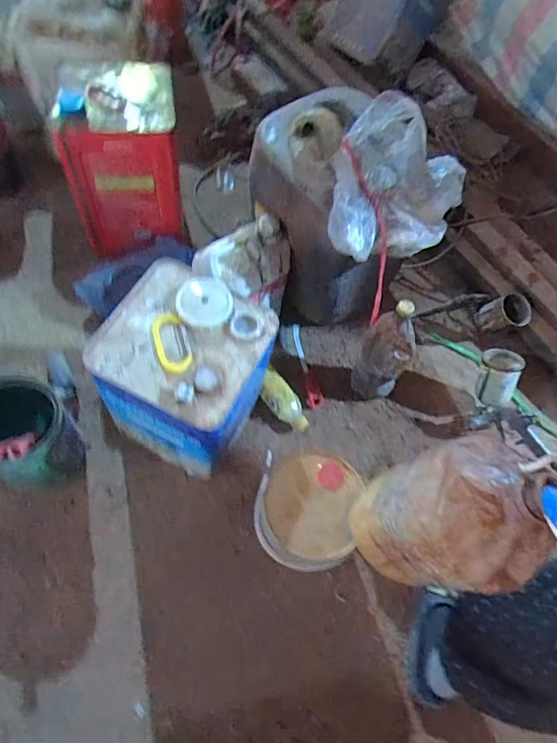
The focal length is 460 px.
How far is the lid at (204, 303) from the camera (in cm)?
72.0
